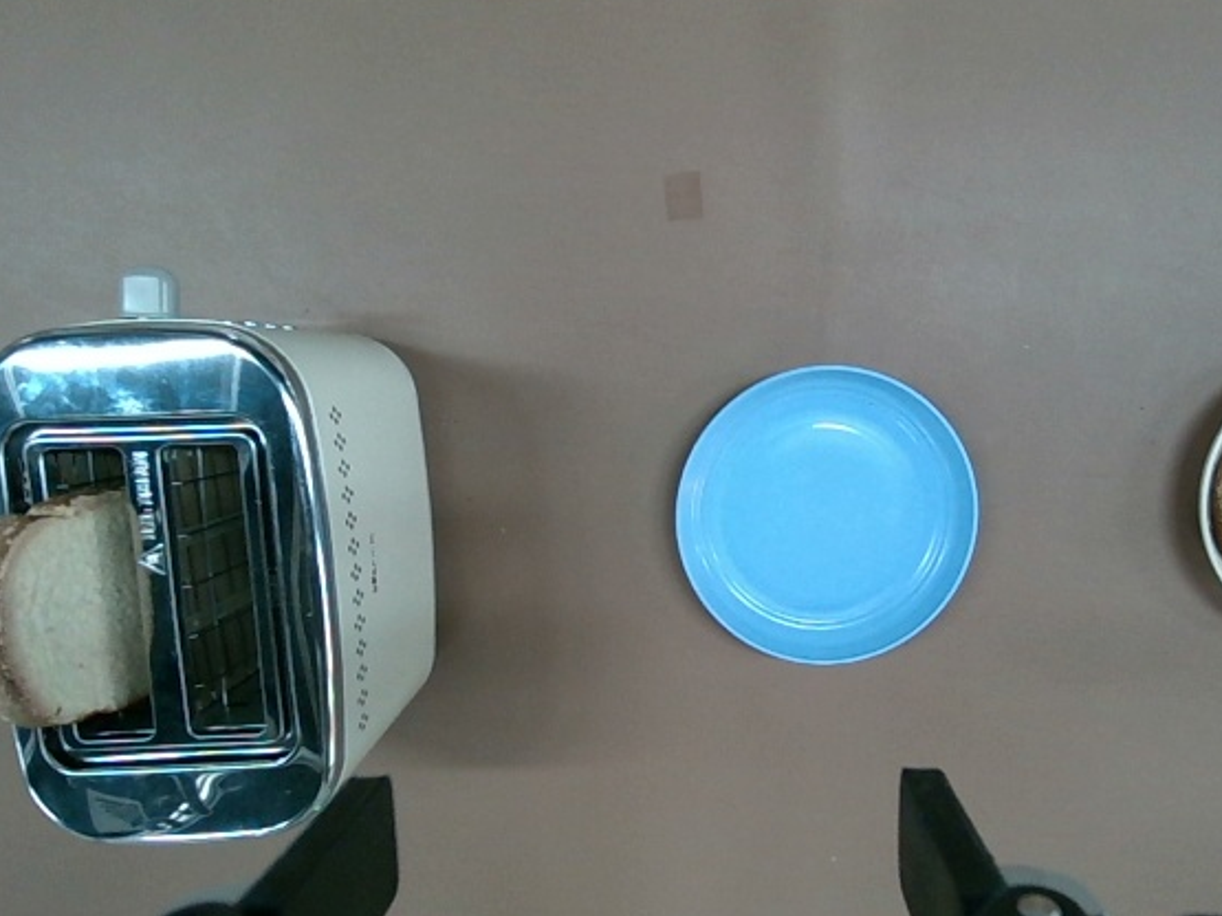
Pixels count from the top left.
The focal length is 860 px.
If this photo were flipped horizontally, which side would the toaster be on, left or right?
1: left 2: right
2: right
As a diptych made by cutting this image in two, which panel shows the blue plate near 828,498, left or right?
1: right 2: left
1: right
